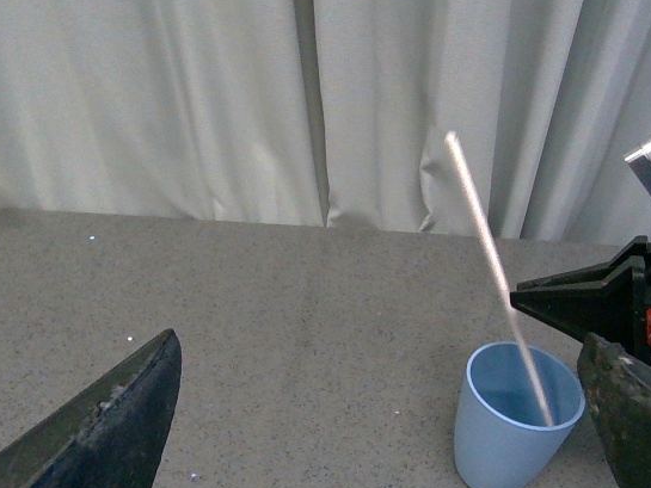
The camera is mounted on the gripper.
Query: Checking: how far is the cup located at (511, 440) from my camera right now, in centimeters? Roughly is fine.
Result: It's roughly 30 centimeters from the lens.
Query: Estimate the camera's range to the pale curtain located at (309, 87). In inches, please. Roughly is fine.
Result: I'd say 23 inches.
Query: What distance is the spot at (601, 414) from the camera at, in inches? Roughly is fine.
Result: It's roughly 3 inches from the lens.
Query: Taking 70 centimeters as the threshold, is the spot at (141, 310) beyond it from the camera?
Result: No.
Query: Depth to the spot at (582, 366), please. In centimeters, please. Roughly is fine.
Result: That's 10 centimeters.
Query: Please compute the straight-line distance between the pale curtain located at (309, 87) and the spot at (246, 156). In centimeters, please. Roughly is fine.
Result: They're about 12 centimeters apart.
